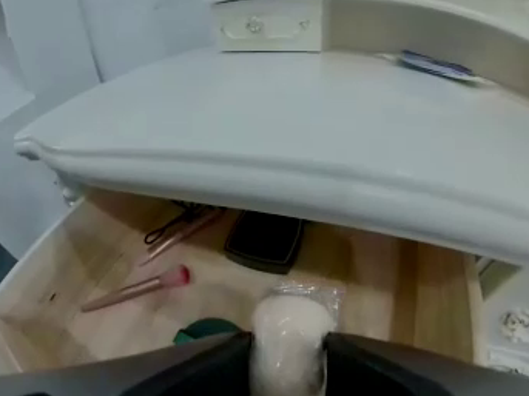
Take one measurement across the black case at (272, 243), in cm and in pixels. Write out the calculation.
True span ≈ 7.1 cm
Opposite edges: (229, 235), (300, 249)
Span in the image = √((300 − 229)² + (249 − 235)²) = 72 px
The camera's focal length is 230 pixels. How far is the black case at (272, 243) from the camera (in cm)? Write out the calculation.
Distance from the camera = focal length × true span / span in the image = 230 × 7.1 / 72 = 22.7 cm
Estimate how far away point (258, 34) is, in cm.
28.3
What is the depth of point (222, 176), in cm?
9.7
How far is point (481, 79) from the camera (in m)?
0.244
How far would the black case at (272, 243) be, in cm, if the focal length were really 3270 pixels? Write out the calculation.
Distance from the camera = focal length × true span / span in the image = 3270 × 7.1 / 72 = 322.5 cm
